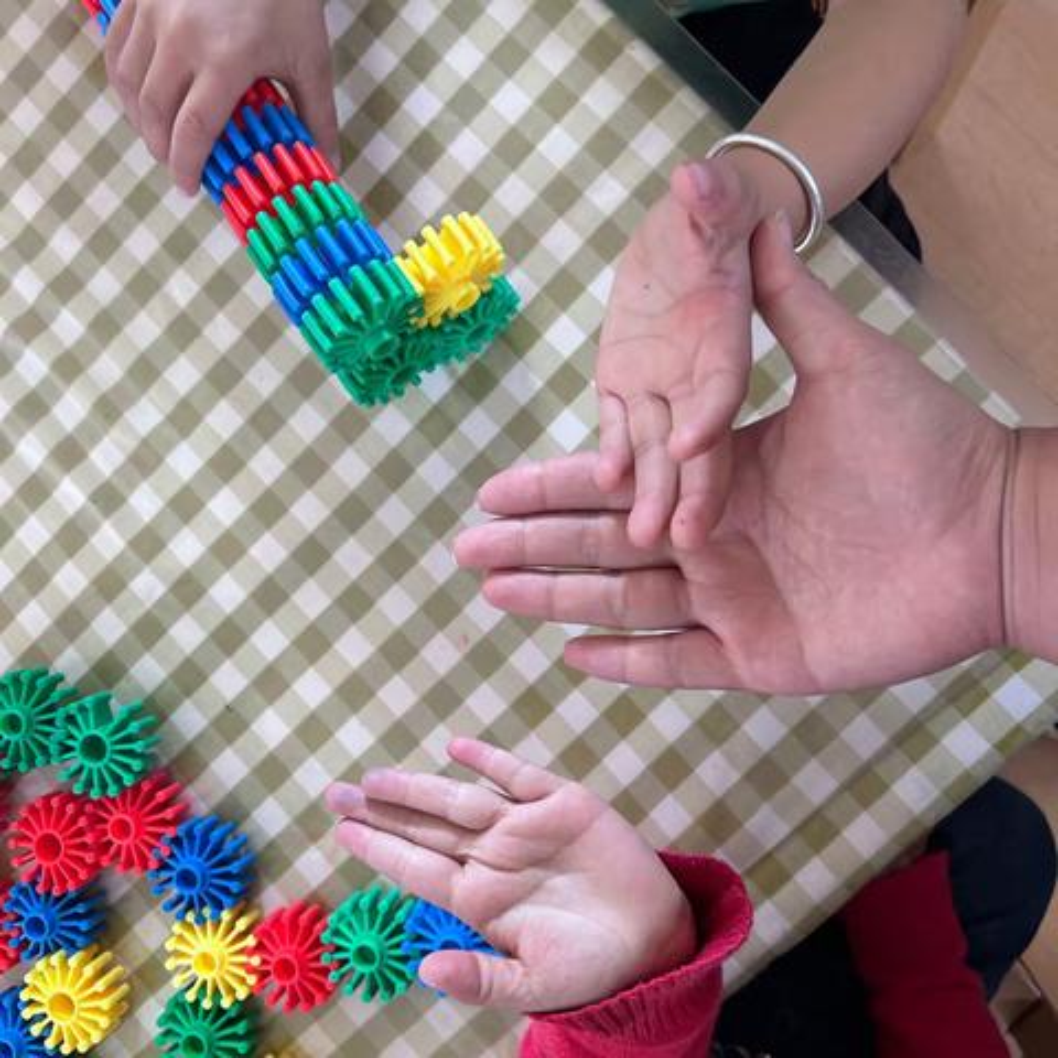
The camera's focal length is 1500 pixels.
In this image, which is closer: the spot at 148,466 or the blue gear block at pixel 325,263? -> The blue gear block at pixel 325,263.
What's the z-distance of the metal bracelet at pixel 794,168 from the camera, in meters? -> Its depth is about 0.47 m.
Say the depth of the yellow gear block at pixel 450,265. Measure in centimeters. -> About 48 cm from the camera.
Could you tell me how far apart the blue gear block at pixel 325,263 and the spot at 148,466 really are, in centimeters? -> Just about 12 cm.
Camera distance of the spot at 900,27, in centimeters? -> The depth is 50 cm.
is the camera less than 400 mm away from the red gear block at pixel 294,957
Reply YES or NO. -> NO
